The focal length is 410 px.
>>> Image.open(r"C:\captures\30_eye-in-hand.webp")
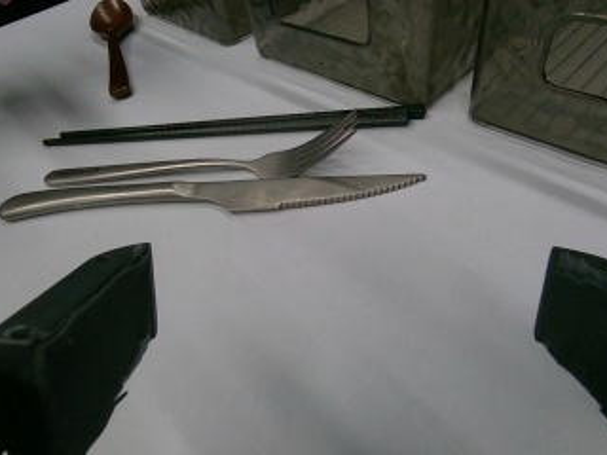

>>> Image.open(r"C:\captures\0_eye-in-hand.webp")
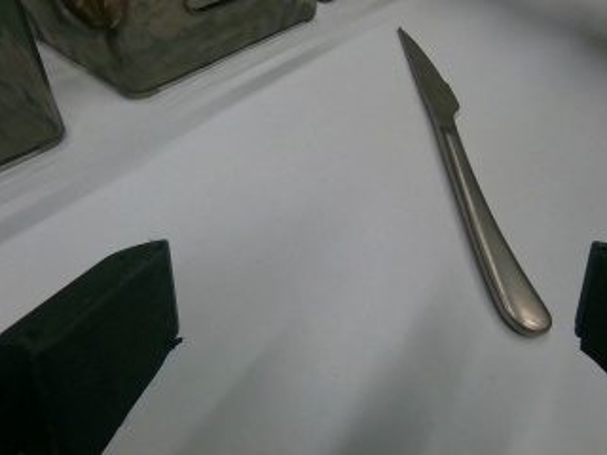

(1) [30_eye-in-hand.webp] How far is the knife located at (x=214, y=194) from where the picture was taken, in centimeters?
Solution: ~21.0 centimetres
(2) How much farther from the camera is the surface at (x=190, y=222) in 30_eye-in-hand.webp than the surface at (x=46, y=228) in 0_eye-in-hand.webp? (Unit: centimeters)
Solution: 5.7 centimetres
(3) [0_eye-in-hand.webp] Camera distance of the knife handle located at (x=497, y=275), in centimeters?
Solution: ~15.2 centimetres
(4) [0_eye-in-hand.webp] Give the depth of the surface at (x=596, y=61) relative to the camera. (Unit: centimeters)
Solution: ~30.2 centimetres
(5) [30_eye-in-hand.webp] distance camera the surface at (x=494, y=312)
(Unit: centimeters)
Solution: ~14.9 centimetres
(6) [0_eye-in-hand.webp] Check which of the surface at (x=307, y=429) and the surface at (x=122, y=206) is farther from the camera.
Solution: the surface at (x=122, y=206)
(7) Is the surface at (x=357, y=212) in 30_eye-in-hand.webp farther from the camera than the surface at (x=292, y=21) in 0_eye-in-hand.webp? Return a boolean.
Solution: false
